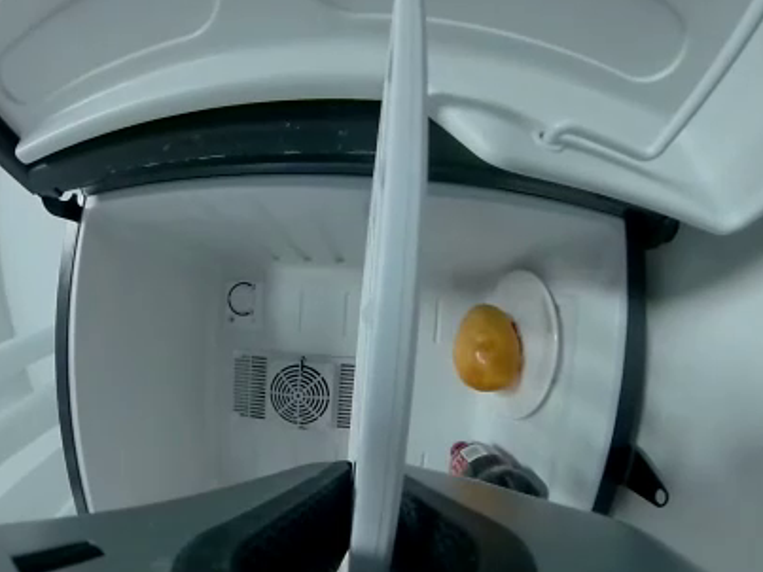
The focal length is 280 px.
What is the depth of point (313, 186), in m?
0.165
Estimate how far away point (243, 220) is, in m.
0.220
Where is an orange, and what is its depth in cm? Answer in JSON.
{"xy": [487, 345], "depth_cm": 25.7}
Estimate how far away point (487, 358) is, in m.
0.254
